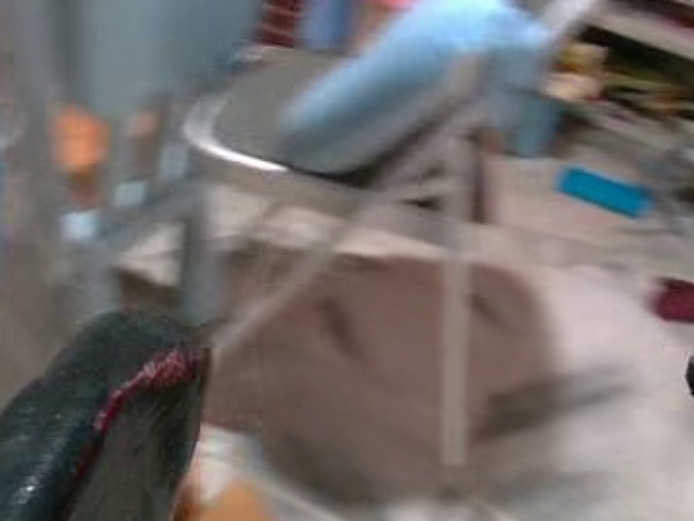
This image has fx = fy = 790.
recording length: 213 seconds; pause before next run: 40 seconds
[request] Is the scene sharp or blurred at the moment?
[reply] Most of the scene is blurred, as if the camera was moving.
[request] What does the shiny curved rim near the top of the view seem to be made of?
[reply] Metal, it seems.
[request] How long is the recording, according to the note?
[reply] The recording is 213 seconds long.
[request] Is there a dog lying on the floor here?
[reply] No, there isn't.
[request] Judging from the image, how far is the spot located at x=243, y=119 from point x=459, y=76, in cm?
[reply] The spot located at x=243, y=119 and point x=459, y=76 sit about 32.0 centimeters from each other.
